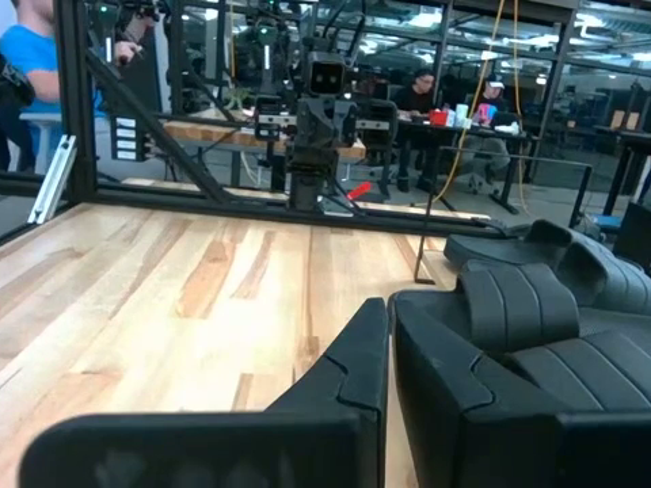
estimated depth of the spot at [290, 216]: 0.76 m
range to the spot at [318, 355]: 0.41 m
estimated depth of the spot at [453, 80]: 4.49 m
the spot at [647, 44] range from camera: 4.26 m
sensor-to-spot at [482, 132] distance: 4.28 m
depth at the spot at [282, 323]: 0.46 m
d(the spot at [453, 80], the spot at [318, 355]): 4.66 m
